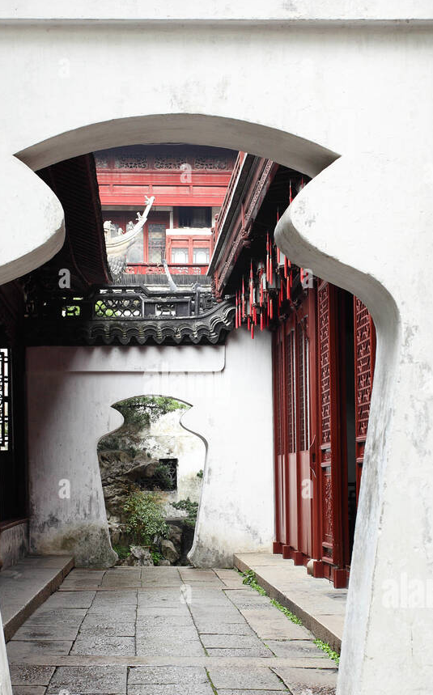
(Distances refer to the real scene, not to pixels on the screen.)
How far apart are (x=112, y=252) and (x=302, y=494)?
9.52 m

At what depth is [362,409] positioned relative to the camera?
253 inches

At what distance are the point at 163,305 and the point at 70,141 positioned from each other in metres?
8.01

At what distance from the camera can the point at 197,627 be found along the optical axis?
6.50 metres

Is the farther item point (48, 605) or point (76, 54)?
point (48, 605)

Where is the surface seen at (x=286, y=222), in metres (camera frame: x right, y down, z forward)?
(0.25, -0.44, 3.04)

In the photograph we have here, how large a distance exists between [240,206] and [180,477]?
1047 centimetres

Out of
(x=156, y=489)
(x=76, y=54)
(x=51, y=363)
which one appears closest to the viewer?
(x=76, y=54)

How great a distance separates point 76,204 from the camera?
25.2 ft

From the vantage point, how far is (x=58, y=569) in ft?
29.5

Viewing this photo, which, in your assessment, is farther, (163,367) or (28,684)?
(163,367)

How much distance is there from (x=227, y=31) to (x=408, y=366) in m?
1.37

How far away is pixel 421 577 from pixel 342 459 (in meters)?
4.36

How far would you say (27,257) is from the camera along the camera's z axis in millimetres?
3005

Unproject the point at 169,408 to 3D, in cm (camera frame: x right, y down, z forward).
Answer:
(-101, 130, 1792)

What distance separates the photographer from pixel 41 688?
4.55 meters

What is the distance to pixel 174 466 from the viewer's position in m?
17.7

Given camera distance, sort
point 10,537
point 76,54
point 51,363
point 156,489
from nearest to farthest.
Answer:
point 76,54 → point 10,537 → point 51,363 → point 156,489

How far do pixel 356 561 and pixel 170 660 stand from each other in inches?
104

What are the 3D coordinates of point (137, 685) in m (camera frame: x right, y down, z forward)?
(-0.45, 1.93, 4.64)

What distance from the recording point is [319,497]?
805cm

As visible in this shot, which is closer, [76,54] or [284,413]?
[76,54]

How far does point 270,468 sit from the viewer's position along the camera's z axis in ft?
36.0
